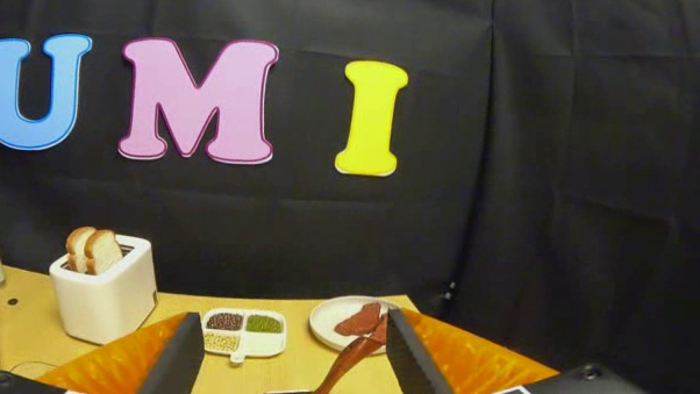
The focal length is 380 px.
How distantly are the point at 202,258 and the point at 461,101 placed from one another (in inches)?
31.92

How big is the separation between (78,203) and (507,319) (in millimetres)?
1137

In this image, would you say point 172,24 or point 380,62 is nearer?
point 172,24

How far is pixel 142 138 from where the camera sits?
2.369ft

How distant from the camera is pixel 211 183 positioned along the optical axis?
0.797m

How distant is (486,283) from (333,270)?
1.440 feet

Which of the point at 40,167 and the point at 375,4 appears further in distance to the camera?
the point at 375,4

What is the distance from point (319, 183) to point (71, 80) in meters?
0.650

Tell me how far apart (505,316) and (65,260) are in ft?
3.364

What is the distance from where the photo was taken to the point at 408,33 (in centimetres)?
86.9

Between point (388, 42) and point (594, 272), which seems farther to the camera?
point (388, 42)

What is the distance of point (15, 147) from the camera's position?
60.8 cm

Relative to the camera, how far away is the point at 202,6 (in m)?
0.690

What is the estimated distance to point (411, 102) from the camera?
91.2cm

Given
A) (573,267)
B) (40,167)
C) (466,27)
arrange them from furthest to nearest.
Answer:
1. (466,27)
2. (573,267)
3. (40,167)

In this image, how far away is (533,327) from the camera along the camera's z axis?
2.750 ft

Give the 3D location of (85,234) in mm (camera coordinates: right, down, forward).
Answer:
(-428, 86, 501)

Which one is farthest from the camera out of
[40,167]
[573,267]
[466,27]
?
[466,27]

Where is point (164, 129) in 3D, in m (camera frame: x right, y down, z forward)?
(-0.405, -0.162, 0.735)

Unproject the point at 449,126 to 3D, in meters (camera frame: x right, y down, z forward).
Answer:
(0.272, -0.208, 0.967)

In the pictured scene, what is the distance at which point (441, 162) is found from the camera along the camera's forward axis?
98.1 cm

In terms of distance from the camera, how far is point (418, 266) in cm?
103.5

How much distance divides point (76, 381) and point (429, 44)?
101.2 centimetres
